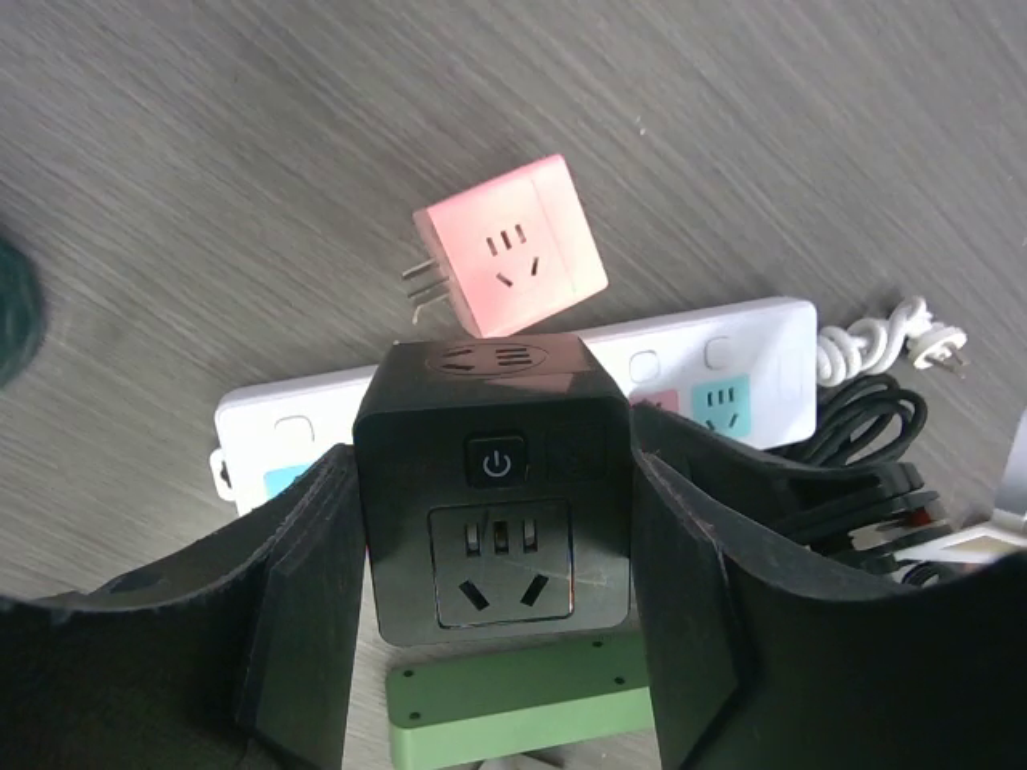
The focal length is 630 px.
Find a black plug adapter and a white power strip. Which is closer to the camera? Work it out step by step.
Black plug adapter: pixel (493, 441), depth ~ 12.9 cm
White power strip: pixel (732, 368), depth ~ 32.2 cm
Depths: 12.9 < 32.2
Answer: black plug adapter
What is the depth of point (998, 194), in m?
0.379
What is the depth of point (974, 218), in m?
0.378
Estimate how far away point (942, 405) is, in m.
0.405
